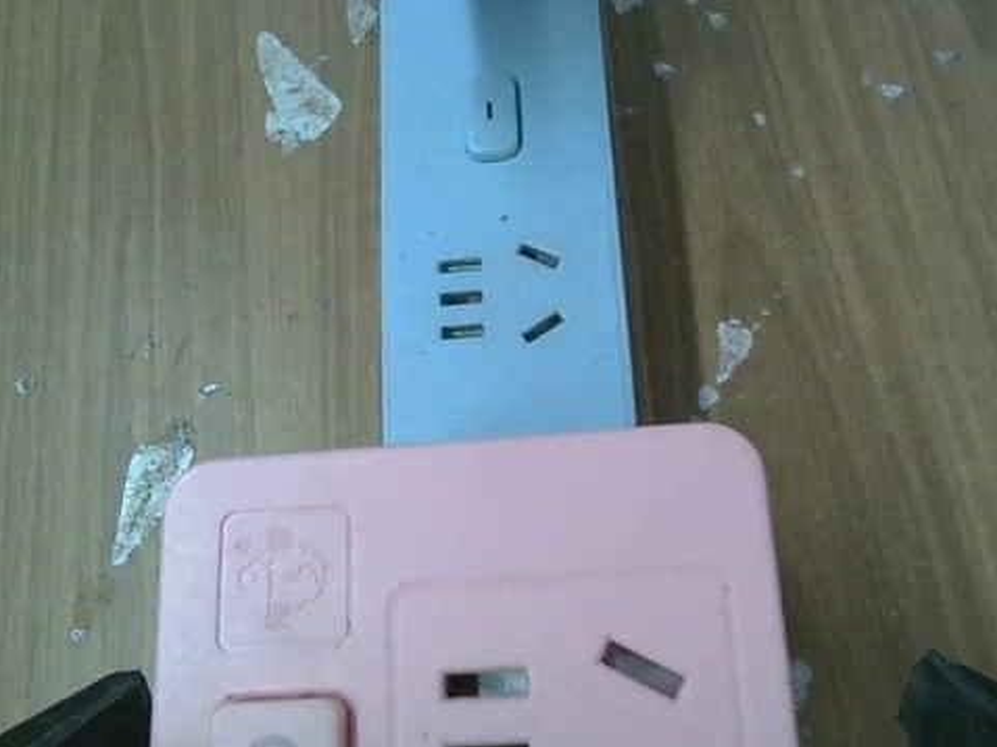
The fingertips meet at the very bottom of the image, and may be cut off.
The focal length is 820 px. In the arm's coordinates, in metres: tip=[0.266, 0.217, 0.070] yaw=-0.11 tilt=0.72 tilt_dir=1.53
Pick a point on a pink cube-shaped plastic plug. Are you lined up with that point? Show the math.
Pink cube-shaped plastic plug: pixel (491, 683)
Going straight down, the gripper lands at: (539, 715)
Error right in the picture ~ -0.004 m
Error up in the picture ~ 0.005 m
Picture right, in the arm's axes = (cos(yaw), sin(yaw)) = (cos(-0.11), sin(-0.11)) = (0.994, -0.110)
Picture up, in the arm's axes = (-sin(yaw), cos(yaw)) = (0.110, 0.994)
Move = error right * picture right + error up * picture up = -0.004 * (0.994, -0.110) + 0.005 * (0.110, 0.994) = (-0.003, 0.005) m
New position = tip + move = (0.266, 0.217) + (-0.003, 0.005) = (0.263, 0.222) m
Length of the move = sqrt((-0.003)**2 + 0.005**2) = 0.006 m
Lined up (within 0.02 m)? 0.006 < 0.02, so yes
